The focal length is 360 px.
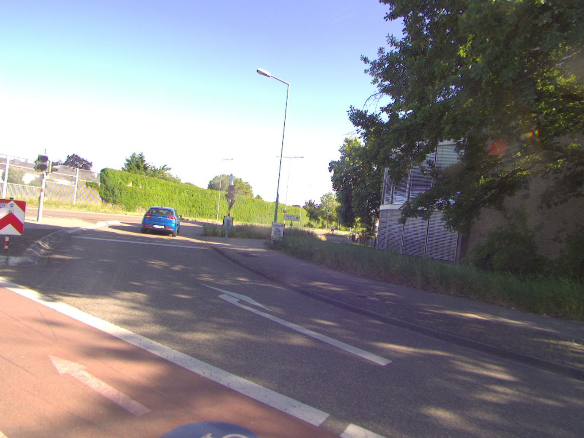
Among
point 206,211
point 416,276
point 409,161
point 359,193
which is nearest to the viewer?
point 416,276

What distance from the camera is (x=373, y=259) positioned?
39.4 ft

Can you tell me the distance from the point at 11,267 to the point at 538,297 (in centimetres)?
1178

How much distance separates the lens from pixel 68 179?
48.7 meters

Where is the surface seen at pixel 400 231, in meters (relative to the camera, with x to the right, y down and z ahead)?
(6.01, 0.69, 19.73)

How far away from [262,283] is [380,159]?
5.05 meters

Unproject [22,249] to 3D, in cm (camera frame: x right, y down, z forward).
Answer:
(-627, 68, 859)

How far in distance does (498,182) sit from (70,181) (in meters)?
51.5

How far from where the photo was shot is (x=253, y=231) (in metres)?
26.9

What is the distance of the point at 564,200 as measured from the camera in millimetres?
14066

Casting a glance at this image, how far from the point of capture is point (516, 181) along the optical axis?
13.9 metres

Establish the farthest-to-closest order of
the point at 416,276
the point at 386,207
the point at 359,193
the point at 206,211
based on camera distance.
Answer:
the point at 206,211
the point at 359,193
the point at 386,207
the point at 416,276

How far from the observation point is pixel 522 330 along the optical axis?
6.55 metres

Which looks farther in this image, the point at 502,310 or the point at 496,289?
the point at 496,289

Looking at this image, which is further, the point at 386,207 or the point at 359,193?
the point at 359,193

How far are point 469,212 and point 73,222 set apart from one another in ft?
65.2

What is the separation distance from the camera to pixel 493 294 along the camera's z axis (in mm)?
9139

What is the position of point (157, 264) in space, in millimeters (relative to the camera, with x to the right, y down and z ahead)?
(-3731, 1227, 10099)

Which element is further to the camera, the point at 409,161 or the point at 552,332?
the point at 409,161

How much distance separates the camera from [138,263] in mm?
9979

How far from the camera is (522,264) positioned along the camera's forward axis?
11656 millimetres

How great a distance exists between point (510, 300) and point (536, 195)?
32.2 feet

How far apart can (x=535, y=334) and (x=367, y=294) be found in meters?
3.52
